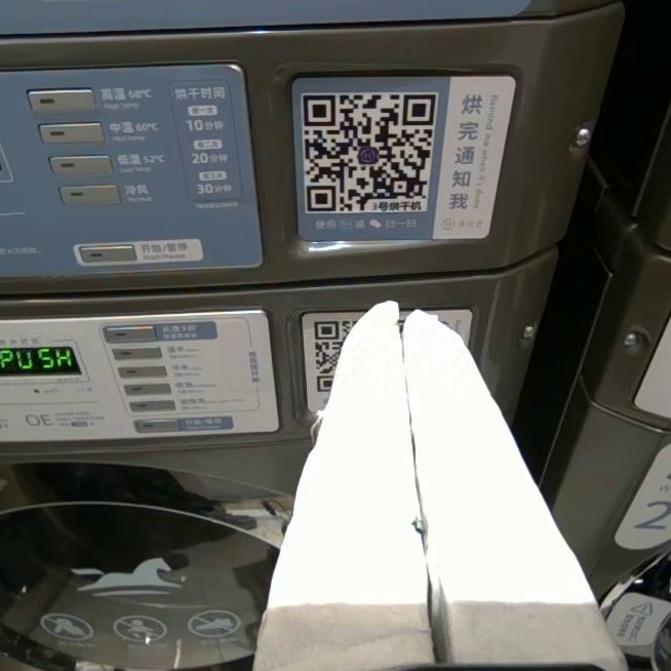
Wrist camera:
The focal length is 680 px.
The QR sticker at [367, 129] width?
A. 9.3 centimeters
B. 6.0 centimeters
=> B. 6.0 centimeters
